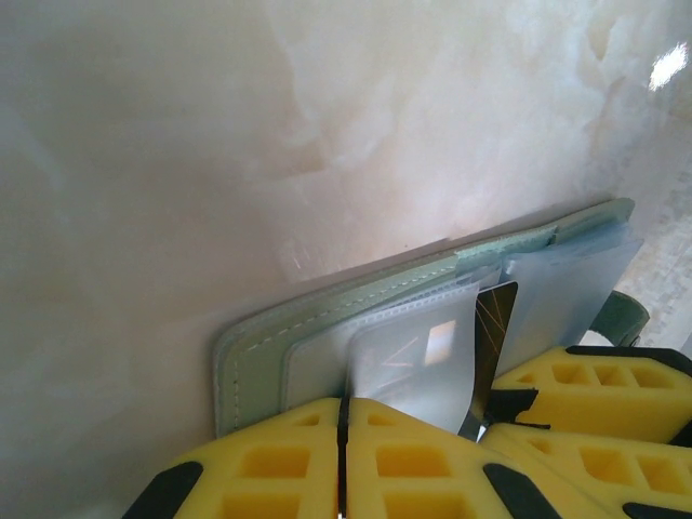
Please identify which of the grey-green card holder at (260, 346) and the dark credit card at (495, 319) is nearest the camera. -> grey-green card holder
